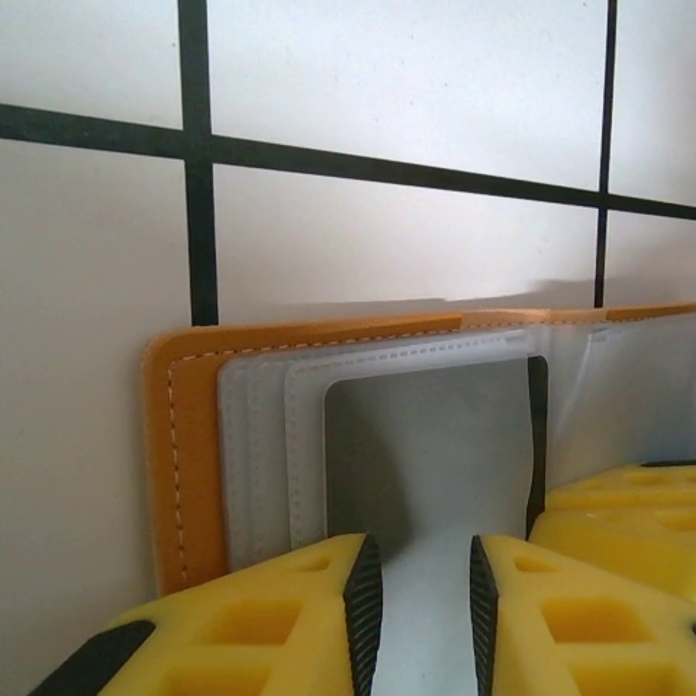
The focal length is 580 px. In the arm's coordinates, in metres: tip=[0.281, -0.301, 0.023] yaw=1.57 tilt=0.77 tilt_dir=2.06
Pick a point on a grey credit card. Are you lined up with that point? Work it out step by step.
Grey credit card: pixel (424, 450)
Going straight down, the gripper lands at: (388, 541)
Gap right in the picture ≈ 0.008 m
Gap up in the picture ≈ 0.015 m
Picture right, in the arm's axes = (cos(yaw), sin(yaw)) = (cos(1.57), sin(1.57)) = (0.001, 1.000)
Picture up, in the arm's axes = (-sin(yaw), cos(yaw)) = (-1.000, 0.001)
Move = gap right × picture right + gap up × picture up = 0.008 × (0.001, 1.000) + 0.015 × (-1.000, 0.001) = (-0.015, 0.008) m
New position = tip + move = (0.281, -0.301) + (-0.015, 0.008) = (0.266, -0.293) m
Length of the move = √((-0.015)² + 0.008²) = 0.017 m
Lined up (within 0.02 m)? 0.017 < 0.02, so yes
